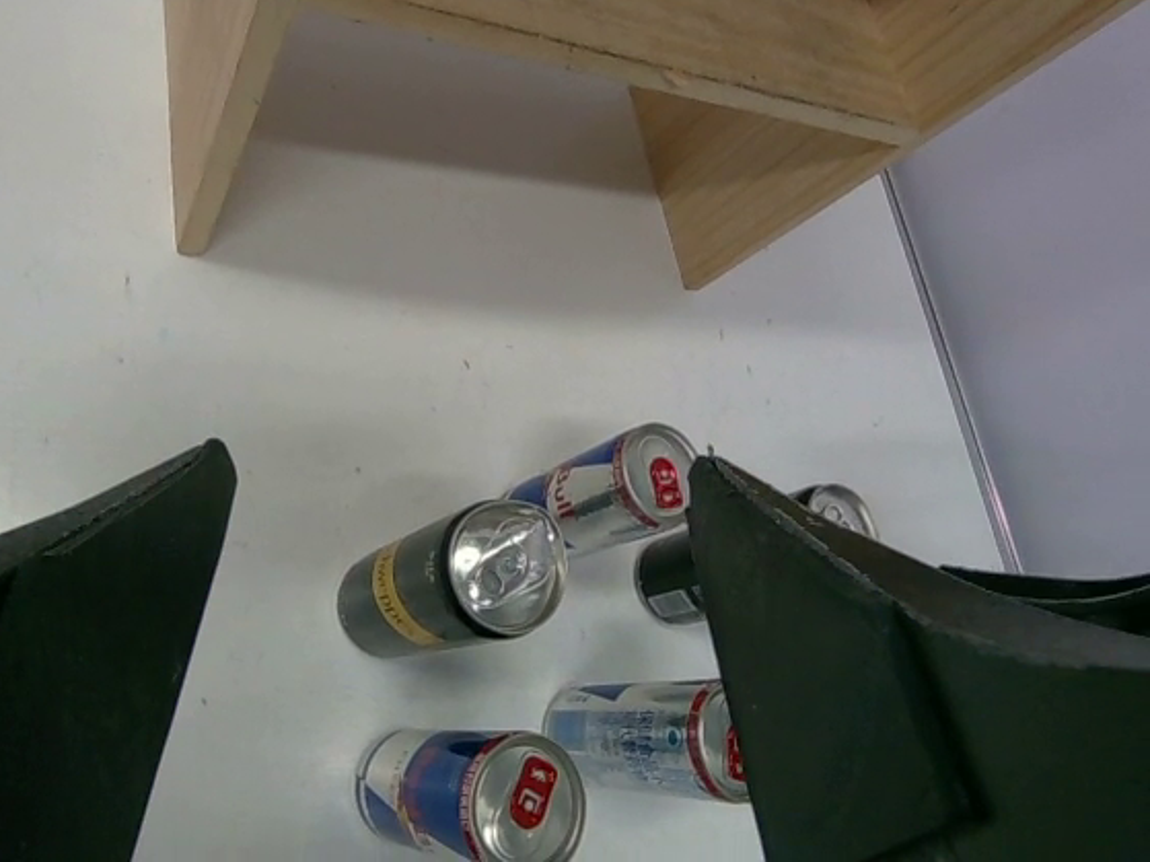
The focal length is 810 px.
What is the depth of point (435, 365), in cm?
51.2
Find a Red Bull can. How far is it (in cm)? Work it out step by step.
Location: (622, 492)
Endpoints: (588, 451), (632, 540)
Span in the image = √((632 - 588)² + (540 - 451)²) = 99 px
Real span ≈ 4.9 cm
Distance from the camera = focal length · real span / span in the image = 810 · 4.9 / 99 = 40.1 cm
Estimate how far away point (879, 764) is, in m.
0.077
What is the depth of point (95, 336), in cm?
42.0
